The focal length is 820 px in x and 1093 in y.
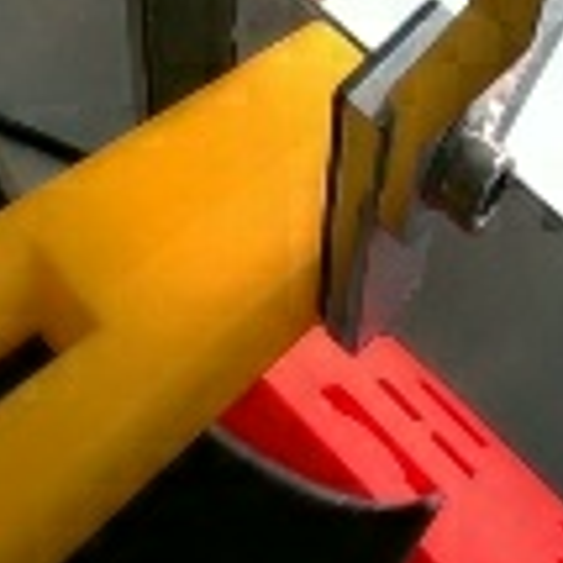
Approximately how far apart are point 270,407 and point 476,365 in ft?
1.144

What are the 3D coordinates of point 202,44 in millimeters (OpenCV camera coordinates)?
(-14, -32, 150)

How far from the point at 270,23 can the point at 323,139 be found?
0.498m

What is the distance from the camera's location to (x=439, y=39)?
0.114m

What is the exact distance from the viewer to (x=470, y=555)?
0.715 feet

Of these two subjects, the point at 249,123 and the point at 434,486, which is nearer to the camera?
the point at 249,123

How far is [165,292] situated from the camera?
11.9 centimetres

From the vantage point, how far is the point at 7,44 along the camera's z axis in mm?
431

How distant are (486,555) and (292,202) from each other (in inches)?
5.11

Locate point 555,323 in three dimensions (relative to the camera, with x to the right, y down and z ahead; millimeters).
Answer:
(172, 21, 529)

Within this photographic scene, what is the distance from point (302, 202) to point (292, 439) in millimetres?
84

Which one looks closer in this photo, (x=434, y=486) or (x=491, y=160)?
(x=491, y=160)

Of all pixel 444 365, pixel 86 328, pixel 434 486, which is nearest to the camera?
pixel 86 328

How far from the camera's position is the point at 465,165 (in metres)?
0.118

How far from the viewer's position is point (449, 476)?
0.275m

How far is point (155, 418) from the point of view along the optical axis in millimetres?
112

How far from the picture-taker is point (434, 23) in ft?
0.378

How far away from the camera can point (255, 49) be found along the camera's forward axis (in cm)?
62.5

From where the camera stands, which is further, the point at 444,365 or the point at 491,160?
the point at 444,365

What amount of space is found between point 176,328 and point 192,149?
29 mm

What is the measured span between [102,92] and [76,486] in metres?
0.428

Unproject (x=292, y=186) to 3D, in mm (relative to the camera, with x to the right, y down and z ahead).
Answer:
(2, -11, 135)

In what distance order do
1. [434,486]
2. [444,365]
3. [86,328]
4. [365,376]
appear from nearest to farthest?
[86,328] < [434,486] < [365,376] < [444,365]
